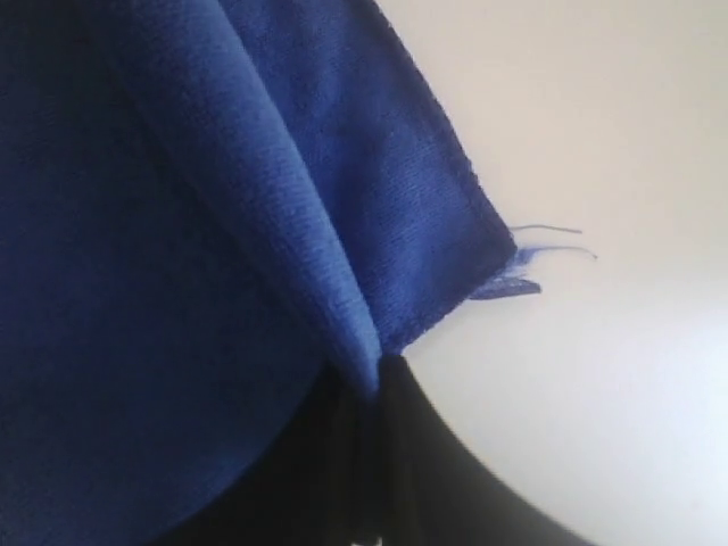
Please report the distance between the lens and the point at (121, 99). Give it in m. Just the number.

0.139

What is the distance between the camera and the point at (582, 504)? Give it in m. Just the number.

0.174

So how far away from us is the point at (317, 397) in this picture? Give it in m. Just the number.

0.096

The point at (582, 504) from the point at (317, 397), distance? Give it in m. Just the number.

0.121

Check: the point at (630, 249) nearer than 0.08 m to camera? Reply YES or NO.

NO

Is the gap between the camera and the point at (400, 466) smaller than 0.1 m? Reply YES or NO.

YES

What's the range from the camera to the point at (61, 250)? Give it in m. Just the number.

0.134

From the camera, how far is the point at (590, 354)? Give it in m. Just the number.

0.182

